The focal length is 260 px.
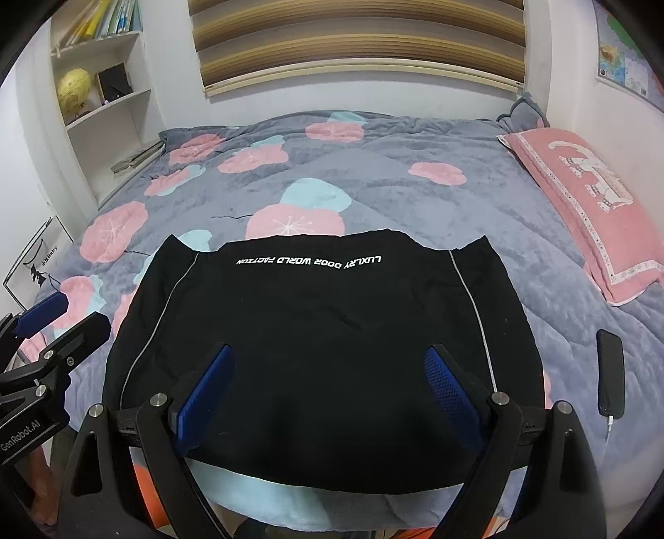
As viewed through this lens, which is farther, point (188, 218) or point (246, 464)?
point (188, 218)

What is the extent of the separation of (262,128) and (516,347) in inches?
44.07

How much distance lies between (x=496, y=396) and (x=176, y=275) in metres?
0.397

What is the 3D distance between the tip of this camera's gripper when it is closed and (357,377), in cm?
9.2

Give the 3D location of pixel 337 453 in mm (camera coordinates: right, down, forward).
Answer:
(5, 145, 172)

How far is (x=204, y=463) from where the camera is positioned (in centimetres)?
19.9

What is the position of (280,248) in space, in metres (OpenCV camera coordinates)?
(-0.062, -0.034, 0.308)

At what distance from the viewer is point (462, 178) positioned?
0.581 meters

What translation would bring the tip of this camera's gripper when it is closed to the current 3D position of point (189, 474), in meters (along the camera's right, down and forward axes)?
(-0.038, 0.015, -0.086)

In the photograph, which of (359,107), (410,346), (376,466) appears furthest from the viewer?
(359,107)

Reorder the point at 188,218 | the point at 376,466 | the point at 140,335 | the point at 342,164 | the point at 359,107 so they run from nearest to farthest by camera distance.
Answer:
the point at 376,466
the point at 140,335
the point at 188,218
the point at 342,164
the point at 359,107

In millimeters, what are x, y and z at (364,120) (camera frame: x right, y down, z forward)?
(135, -628, 879)

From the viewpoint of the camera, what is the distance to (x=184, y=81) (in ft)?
2.559

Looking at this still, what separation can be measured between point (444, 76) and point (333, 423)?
3.821ft

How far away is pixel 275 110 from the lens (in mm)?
938

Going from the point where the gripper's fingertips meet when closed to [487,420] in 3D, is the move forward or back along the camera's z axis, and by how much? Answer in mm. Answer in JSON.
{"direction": "back", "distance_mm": 70}

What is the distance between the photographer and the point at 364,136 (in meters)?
0.804

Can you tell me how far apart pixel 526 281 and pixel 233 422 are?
0.459 metres

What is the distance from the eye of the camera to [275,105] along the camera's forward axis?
2.997ft

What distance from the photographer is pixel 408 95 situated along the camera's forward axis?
32.62 inches

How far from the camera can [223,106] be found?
0.908m

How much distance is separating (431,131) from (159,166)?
1.146m

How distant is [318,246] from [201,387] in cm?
24.4

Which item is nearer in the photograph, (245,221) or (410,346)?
(410,346)

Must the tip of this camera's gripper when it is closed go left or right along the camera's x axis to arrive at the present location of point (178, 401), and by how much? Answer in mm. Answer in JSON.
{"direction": "left", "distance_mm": 52}

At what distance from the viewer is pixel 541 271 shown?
348mm

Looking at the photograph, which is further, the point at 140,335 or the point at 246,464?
the point at 140,335
